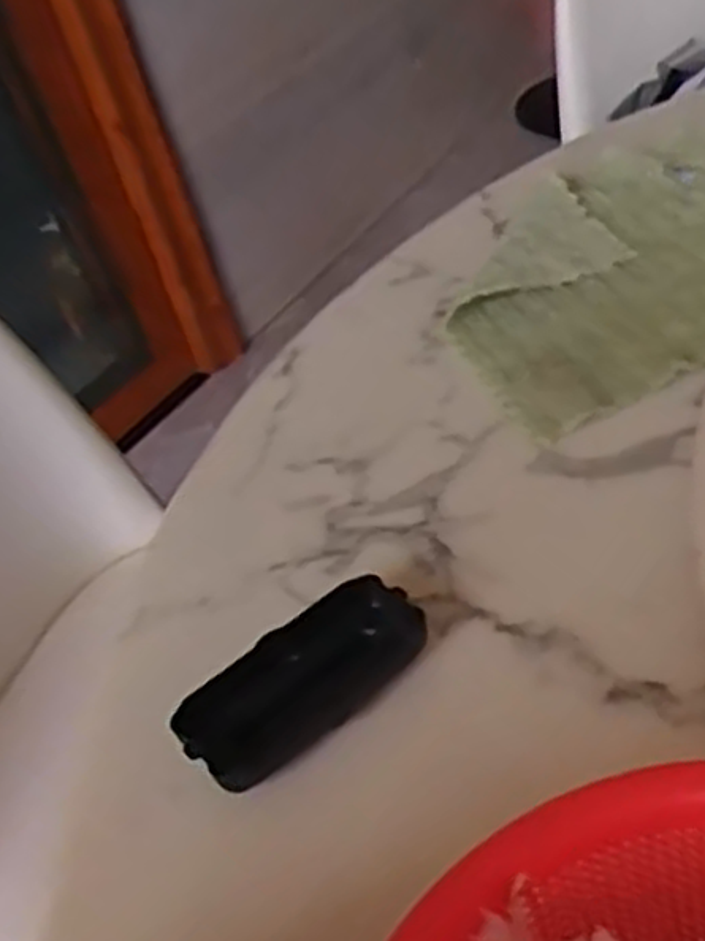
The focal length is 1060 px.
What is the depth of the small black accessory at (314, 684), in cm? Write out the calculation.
Edge pixels: (189, 758), (409, 598)
Real span ≈ 11.9 cm
Span in pixels = sqrt((409 - 189)^2 + (758 - 598)^2) = 272 px
Distance = focal length * real span / span in pixels = 1060 * 11.9 / 272 = 46.4 cm
